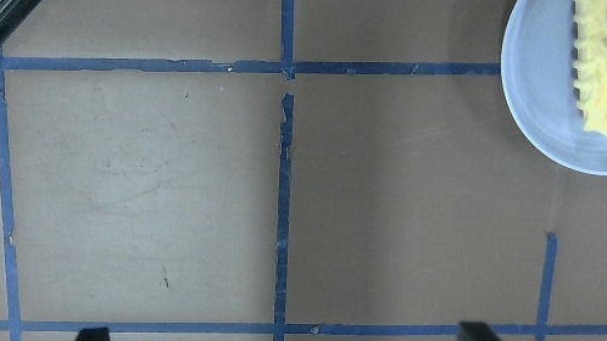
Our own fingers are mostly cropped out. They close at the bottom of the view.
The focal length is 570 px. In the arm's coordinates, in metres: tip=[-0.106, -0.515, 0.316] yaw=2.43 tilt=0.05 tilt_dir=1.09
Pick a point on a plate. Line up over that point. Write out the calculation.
Plate: pixel (541, 29)
Spot straight below the gripper: (247, 141)
Error right in the picture ~ 0.240 m
Error up in the picture ~ 0.088 m
Picture right, in the arm's axes = (cos(yaw), sin(yaw)) = (cos(2.43), sin(2.43)) = (-0.757, 0.653)
Picture up, in the arm's axes = (-sin(yaw), cos(yaw)) = (-0.653, -0.757)
Move = error right * picture right + error up * picture up = 0.240 * (-0.757, 0.653) + 0.088 * (-0.653, -0.757) = (-0.239, 0.090) m
Target = tip + move = (-0.106, -0.515) + (-0.239, 0.090) = (-0.345, -0.425) m
Distance to move = sqrt((-0.239)**2 + 0.090**2) = 0.255 m
Lined up already (within 0.02 m)? 0.255 >= 0.02, so no
